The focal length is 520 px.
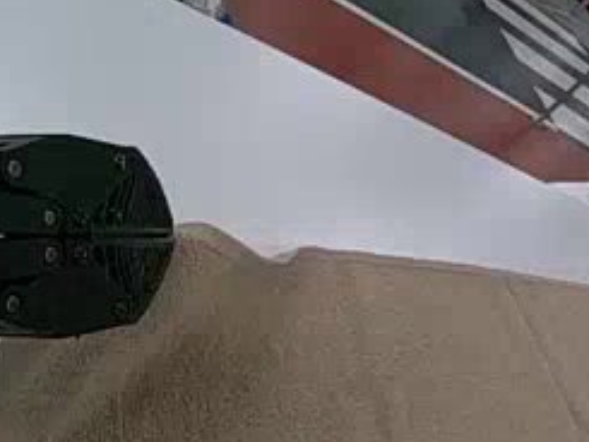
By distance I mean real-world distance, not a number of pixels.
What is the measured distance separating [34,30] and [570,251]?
567 mm

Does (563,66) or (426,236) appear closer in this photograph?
(426,236)

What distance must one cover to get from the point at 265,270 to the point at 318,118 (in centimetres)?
21.4

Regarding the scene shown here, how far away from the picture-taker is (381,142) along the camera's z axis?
0.512m

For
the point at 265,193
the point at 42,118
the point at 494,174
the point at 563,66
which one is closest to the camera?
the point at 42,118

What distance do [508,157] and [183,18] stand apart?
273.5 centimetres

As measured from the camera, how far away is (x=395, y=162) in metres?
0.504

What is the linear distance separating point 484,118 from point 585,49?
454.3 centimetres

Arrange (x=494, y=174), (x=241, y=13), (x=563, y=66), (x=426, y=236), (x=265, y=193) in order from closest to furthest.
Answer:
1. (x=265, y=193)
2. (x=426, y=236)
3. (x=494, y=174)
4. (x=241, y=13)
5. (x=563, y=66)

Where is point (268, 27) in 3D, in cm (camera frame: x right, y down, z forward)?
(-10.9, -85.8, 235.4)

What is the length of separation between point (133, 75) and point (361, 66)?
92.89 inches

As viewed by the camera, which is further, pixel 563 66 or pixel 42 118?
pixel 563 66

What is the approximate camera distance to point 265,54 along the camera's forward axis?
506 mm

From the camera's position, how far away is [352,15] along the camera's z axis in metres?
2.976

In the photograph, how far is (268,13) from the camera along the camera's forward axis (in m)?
2.436

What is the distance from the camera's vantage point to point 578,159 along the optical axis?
3.535 meters

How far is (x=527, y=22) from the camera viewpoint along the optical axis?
5.480 meters

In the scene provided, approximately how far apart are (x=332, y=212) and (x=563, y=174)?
3.267 metres

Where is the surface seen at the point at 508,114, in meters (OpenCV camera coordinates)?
(1.424, -0.711, 3.344)

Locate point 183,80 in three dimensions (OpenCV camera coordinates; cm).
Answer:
(-8.4, -10.9, 41.7)

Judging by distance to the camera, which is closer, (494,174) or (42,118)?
(42,118)

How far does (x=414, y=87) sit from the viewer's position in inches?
109.61

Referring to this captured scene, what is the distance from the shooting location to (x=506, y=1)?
5578 mm
